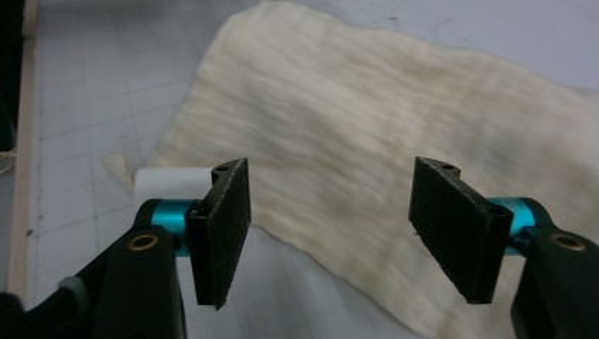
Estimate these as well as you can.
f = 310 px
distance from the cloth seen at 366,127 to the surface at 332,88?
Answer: 3.7 cm
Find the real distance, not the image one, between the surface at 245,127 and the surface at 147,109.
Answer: 5.9 cm
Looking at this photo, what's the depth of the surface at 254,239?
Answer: 13.9 cm
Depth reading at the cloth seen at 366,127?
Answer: 18.2 cm
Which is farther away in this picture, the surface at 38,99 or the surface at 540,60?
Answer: the surface at 540,60
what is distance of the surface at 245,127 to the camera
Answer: 17.6 cm
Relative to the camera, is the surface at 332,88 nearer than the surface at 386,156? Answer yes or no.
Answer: no
